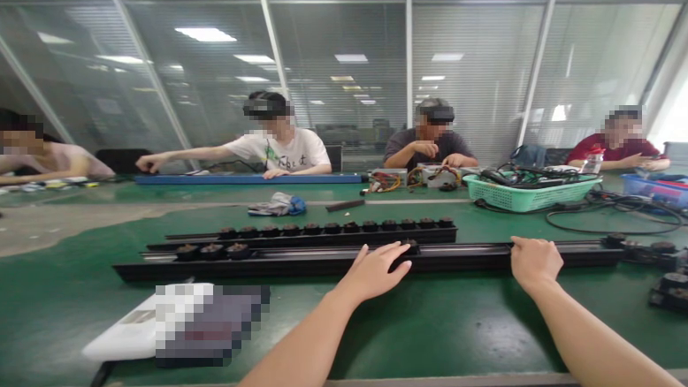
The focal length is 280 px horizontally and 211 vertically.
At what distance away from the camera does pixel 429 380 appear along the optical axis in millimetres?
215

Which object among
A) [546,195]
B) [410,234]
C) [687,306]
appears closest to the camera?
[687,306]

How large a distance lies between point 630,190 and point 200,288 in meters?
1.327

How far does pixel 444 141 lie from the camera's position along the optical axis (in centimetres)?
178.5

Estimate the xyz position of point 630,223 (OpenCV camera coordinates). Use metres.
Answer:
(0.773, 0.090, 0.601)

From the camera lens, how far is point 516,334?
0.868 feet

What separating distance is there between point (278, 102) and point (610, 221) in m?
1.687

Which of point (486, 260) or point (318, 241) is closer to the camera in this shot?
point (486, 260)

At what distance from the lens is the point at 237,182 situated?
1563mm

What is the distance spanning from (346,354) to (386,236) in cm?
35.0

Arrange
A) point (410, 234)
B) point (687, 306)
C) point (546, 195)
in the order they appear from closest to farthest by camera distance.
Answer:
point (687, 306) → point (410, 234) → point (546, 195)

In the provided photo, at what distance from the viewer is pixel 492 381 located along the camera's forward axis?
0.660 ft

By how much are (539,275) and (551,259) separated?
4.3 centimetres

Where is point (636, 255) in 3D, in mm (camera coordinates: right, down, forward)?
(518, 134, 374)

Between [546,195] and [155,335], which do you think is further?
[546,195]

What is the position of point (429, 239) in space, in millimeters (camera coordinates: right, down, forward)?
(184, 128, 569)

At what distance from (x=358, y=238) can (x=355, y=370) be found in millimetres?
363

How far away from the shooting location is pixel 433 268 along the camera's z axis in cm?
43.9

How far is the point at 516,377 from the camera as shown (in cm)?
20.0

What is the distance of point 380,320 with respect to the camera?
0.319 meters

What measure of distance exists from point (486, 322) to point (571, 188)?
2.644 feet

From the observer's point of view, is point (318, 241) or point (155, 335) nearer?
point (155, 335)

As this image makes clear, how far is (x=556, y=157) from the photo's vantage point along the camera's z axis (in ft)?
7.257
